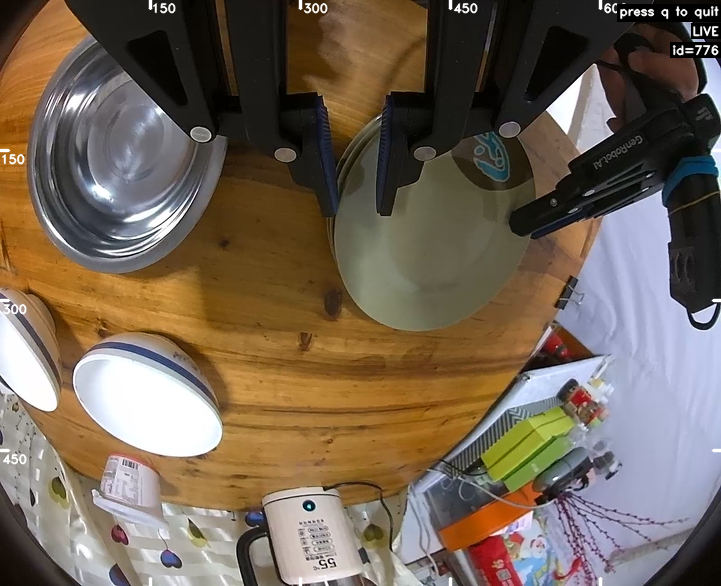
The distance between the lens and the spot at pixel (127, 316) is 14.8 centimeters.
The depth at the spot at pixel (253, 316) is 18.2 centimeters.
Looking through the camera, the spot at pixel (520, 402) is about 45.5 centimeters away.
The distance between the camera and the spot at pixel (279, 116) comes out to 6.2 centimeters.
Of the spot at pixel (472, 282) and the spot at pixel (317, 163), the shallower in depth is the spot at pixel (317, 163).
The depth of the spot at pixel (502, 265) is 19.4 centimeters.
